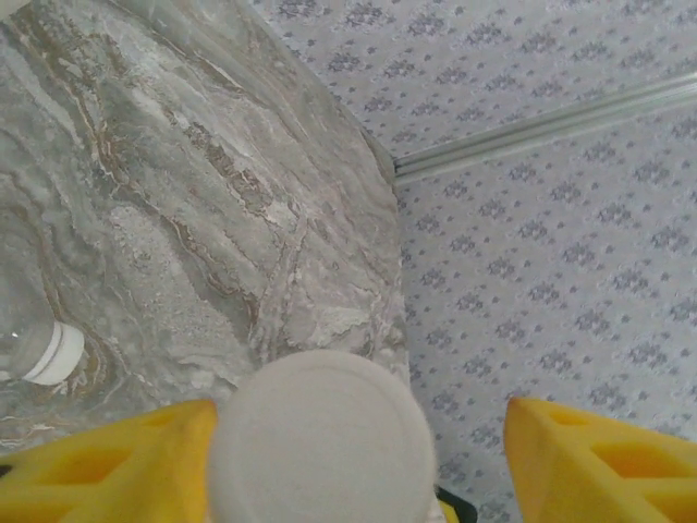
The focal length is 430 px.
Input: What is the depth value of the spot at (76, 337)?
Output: roughly 26.8 cm
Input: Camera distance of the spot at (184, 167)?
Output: roughly 37.0 cm
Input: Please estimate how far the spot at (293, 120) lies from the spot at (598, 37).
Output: roughly 45.5 cm
